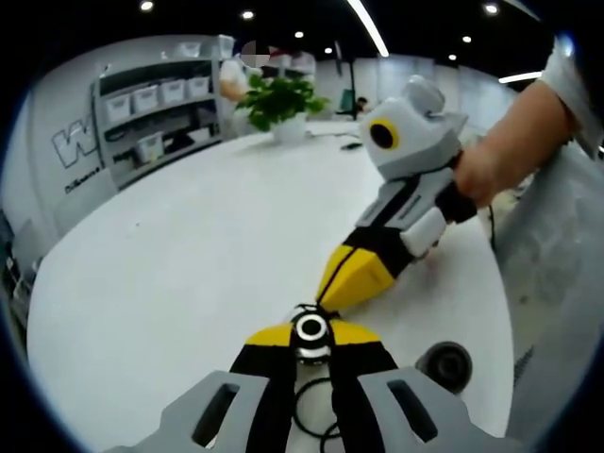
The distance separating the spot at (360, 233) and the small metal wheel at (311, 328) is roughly 7.8 cm.
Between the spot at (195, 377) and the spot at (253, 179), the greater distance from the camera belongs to the spot at (253, 179).
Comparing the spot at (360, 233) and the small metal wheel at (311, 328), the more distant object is the spot at (360, 233).
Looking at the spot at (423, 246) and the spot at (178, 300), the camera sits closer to the spot at (423, 246).
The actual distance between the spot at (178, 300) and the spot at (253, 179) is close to 31.9 cm.
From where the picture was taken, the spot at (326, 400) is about 9.3 cm away.
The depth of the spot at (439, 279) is 16.3 cm.
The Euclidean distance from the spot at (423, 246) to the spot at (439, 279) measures 8.7 cm.
